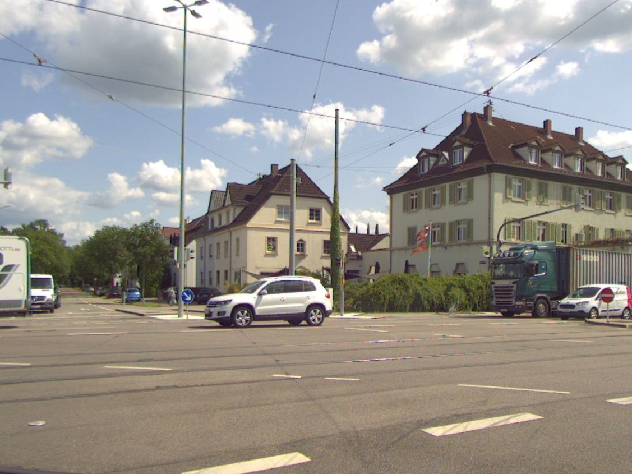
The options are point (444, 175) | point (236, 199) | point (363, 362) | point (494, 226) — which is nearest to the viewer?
point (363, 362)

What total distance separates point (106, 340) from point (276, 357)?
4.43m

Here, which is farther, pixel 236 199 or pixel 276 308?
pixel 236 199

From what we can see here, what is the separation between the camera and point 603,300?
2582 centimetres

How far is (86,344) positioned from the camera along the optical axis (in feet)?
37.8

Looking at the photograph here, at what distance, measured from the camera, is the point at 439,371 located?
27.5 ft

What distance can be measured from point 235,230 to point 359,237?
13.0 m

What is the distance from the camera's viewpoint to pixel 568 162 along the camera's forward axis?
46.7 meters

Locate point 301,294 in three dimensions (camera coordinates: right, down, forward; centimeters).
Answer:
(-48, 188, 1852)

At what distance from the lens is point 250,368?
8.63 metres

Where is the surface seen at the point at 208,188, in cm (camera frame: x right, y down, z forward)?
(-1228, -533, 6435)

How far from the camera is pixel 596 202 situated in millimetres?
46645

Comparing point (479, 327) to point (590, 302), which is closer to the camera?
point (479, 327)

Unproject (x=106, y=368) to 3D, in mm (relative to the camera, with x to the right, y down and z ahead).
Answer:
(-3291, 1991, 8647)

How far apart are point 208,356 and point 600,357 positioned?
7335mm

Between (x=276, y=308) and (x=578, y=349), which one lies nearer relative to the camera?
(x=578, y=349)

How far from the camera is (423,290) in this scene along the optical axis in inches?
1284

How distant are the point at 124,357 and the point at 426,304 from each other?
82.8ft

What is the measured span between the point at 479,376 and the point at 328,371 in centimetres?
225

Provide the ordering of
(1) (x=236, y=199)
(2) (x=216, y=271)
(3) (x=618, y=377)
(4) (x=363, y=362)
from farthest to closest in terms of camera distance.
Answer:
(2) (x=216, y=271) → (1) (x=236, y=199) → (4) (x=363, y=362) → (3) (x=618, y=377)

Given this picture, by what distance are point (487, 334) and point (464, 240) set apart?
28725mm

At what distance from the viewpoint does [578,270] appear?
29.6 m

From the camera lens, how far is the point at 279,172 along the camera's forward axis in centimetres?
5389
